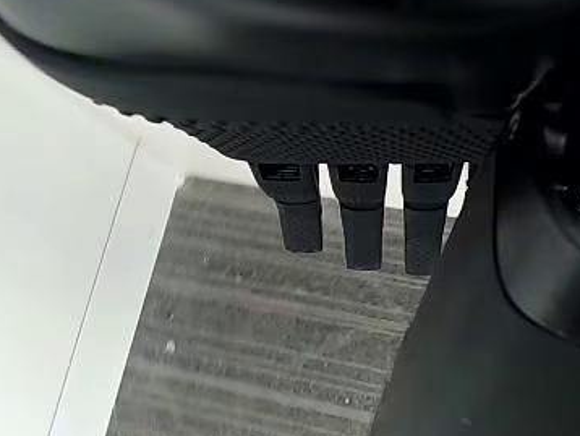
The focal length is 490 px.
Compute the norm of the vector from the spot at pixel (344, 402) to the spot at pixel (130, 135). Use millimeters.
about 408 millimeters
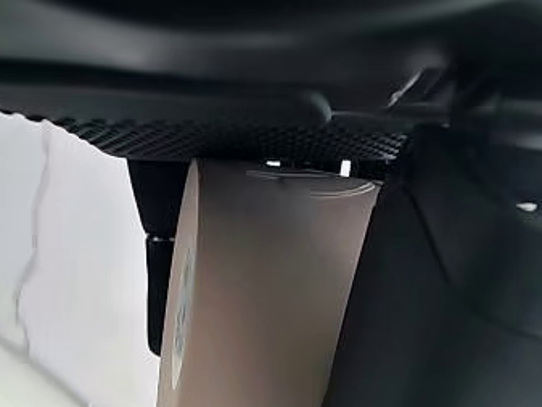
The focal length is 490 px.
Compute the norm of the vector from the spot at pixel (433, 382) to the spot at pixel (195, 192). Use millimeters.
about 58 millimeters
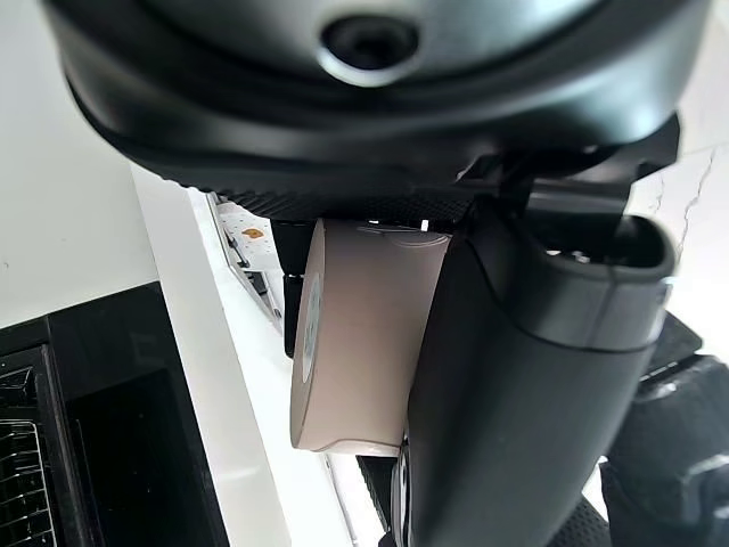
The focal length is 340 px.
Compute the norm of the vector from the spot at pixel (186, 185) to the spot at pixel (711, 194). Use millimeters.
about 1105 millimeters
